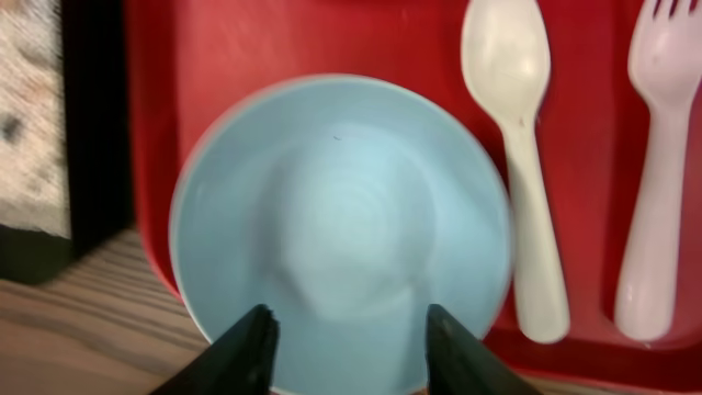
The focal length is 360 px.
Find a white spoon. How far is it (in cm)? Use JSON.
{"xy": [506, 56], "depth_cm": 14.1}
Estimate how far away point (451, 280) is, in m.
0.140
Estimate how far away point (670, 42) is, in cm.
13.5
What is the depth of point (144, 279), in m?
0.209
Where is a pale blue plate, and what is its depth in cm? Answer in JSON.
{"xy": [340, 212], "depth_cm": 15.4}
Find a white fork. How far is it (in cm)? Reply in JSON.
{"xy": [666, 43], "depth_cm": 13.5}
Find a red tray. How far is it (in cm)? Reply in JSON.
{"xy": [215, 48], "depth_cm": 17.0}
